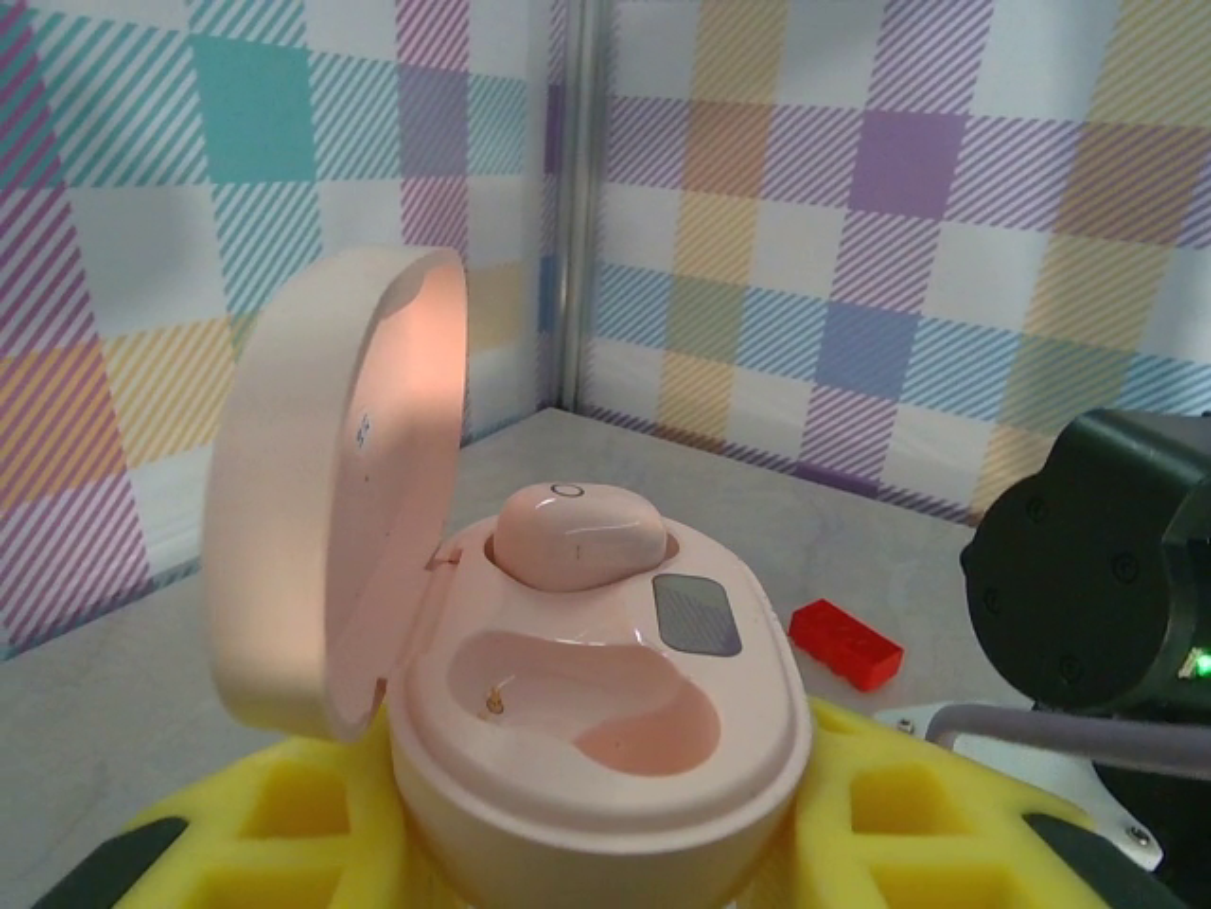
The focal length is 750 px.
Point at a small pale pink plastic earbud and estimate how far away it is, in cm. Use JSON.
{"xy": [564, 538], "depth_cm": 8.3}
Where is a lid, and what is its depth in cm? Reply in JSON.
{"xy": [333, 464], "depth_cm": 5.2}
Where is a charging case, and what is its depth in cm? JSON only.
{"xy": [561, 758], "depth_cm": 5.8}
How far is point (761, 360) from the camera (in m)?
0.81
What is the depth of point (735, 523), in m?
0.64
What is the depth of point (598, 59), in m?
0.78
